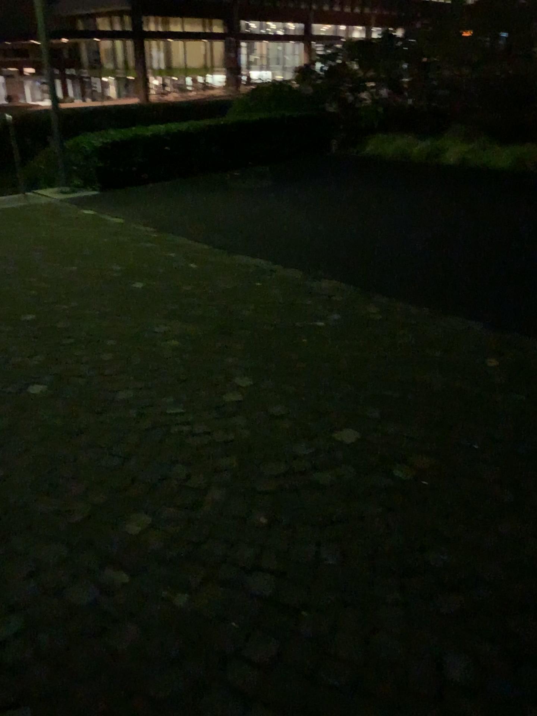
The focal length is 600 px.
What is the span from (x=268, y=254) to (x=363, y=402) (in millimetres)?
2472

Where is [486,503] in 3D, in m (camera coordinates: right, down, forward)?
(0.76, 0.53, 2.06)

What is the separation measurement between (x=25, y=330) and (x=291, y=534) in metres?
2.36

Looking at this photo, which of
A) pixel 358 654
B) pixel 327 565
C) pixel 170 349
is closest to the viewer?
pixel 358 654

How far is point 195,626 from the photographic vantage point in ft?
5.42

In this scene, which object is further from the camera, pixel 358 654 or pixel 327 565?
pixel 327 565

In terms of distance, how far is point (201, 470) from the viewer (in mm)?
2287

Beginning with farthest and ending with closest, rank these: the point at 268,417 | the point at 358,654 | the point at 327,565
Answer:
the point at 268,417 > the point at 327,565 > the point at 358,654

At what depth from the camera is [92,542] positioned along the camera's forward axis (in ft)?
6.36

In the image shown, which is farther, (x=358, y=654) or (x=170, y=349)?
(x=170, y=349)

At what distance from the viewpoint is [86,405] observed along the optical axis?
274 centimetres

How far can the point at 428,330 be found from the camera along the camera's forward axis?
346cm

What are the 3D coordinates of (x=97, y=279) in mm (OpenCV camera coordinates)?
(-1265, -526, 4453)

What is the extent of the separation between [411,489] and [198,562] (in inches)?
31.6

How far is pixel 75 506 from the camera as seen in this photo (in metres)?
2.11

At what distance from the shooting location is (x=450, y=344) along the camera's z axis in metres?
3.28

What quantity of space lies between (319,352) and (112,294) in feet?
5.59

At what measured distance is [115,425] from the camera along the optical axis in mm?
2580

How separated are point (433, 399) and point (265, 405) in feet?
2.52

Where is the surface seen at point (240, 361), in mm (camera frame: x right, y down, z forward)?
(-141, 56, 3129)

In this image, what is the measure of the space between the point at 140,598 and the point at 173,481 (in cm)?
54

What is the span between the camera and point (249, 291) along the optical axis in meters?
4.14
